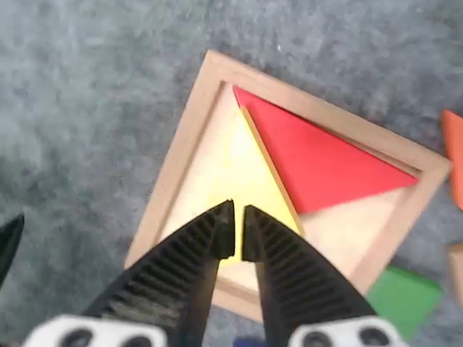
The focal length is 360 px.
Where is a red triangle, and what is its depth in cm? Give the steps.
Pixel: (320, 159)
Endpoints: (292, 200), (327, 132)
Apparent size = sqrt((327 - 292)^2 + (200 - 132)^2) = 76 px
Real size: about 3.8 cm
Distance from the camera = focal length * real size / apparent size = 360 * 3.8 / 76 = 18.0 cm
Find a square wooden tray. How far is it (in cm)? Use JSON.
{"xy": [178, 155], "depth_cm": 17.8}
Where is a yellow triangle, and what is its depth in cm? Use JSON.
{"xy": [232, 163], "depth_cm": 16.6}
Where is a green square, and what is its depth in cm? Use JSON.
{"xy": [404, 299], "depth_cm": 19.1}
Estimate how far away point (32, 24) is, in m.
0.171
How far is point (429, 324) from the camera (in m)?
0.204
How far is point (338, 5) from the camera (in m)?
0.158
